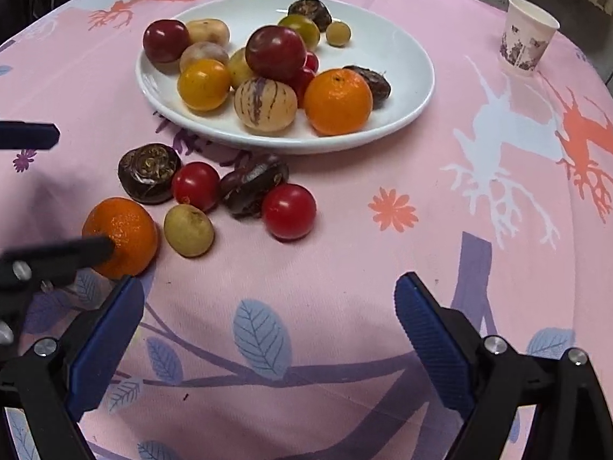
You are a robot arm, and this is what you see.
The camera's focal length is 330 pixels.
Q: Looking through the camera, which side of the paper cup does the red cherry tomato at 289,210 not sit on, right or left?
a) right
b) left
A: a
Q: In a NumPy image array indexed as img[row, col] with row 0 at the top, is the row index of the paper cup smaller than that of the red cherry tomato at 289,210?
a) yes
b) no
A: a
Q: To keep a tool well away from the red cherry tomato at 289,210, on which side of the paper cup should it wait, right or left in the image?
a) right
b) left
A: a
